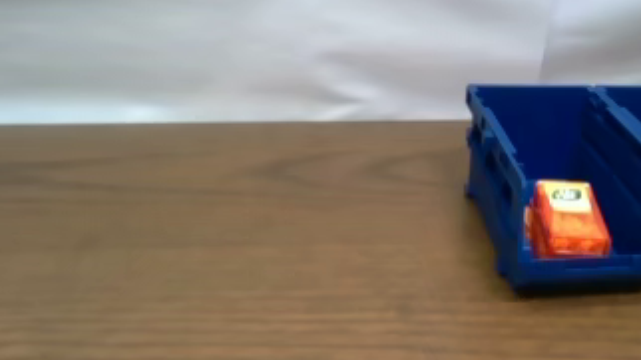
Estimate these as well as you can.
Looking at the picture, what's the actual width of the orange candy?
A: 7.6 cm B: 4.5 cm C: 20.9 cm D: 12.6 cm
B
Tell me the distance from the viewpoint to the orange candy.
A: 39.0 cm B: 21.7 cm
A
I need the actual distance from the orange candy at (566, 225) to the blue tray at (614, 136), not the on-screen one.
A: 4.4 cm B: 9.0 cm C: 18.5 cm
B
